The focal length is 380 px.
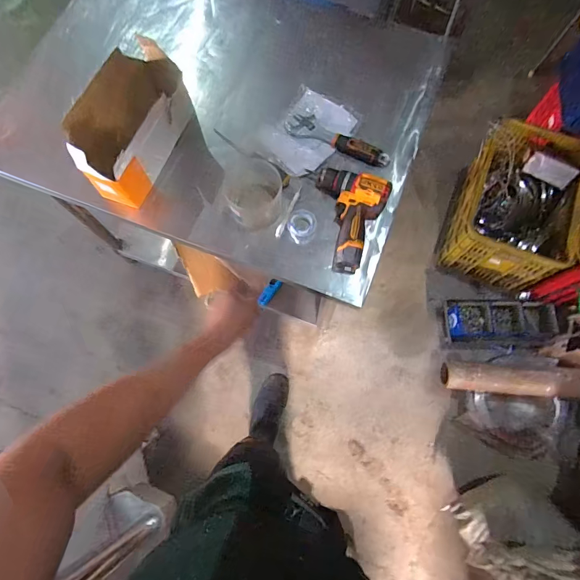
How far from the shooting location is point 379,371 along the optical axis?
1424 millimetres

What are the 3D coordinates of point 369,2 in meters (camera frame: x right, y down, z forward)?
(0.349, -1.267, 1.653)

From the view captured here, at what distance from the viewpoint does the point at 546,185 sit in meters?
1.39

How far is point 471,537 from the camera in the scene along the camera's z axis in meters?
1.15

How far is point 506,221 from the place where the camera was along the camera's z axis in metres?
1.45

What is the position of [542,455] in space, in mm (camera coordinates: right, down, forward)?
(839, 549, 1249)

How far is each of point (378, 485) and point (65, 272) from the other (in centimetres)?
152.3

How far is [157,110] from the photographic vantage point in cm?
73.2

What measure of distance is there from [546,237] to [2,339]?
7.351 ft

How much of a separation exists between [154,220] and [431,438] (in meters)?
1.18

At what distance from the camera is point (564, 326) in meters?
1.36

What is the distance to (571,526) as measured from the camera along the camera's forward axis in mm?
1175

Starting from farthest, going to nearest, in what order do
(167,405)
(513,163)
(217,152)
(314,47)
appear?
(513,163) → (314,47) → (217,152) → (167,405)

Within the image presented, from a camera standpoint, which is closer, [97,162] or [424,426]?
[97,162]

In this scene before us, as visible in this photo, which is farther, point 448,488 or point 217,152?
point 448,488

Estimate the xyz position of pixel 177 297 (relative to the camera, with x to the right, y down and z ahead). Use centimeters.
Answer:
(-45.7, 3.1, 152.4)

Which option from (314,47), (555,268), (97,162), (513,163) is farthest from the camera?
(513,163)

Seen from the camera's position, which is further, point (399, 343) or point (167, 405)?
point (399, 343)

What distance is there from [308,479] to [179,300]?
0.84 m

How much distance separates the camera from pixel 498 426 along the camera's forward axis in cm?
126.3

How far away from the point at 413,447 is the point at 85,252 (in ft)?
4.98

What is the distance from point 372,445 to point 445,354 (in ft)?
1.42

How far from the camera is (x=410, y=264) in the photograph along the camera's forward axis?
153.4 cm
